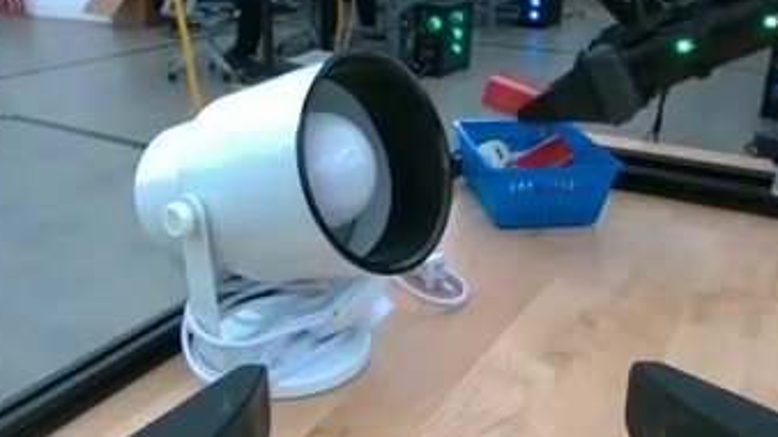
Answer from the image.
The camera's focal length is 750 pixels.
Q1. remaining end effector advance to the lamp at 295,182? Write numbers in words.
A1. Twenty-two centimetres

Q2. Tell me whether the lamp at 295,182 is left or right of the end effector.
A2. Left

